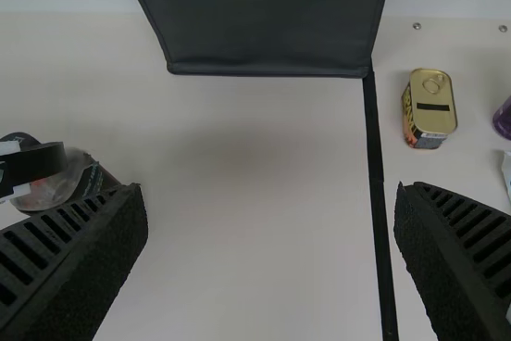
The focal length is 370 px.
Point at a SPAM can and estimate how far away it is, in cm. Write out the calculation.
Position in the image: (429, 101)
Edge pixels: (427, 69), (431, 149)
Size in the image = sqrt((431 - 427)^2 + (149 - 69)^2) = 80 px
Physical size: about 10.8 cm
Distance = focal length * physical size / size in the image = 370 * 10.8 / 80 = 50.0 cm
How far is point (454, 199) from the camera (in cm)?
9.8
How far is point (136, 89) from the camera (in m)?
0.523
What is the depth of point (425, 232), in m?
0.091
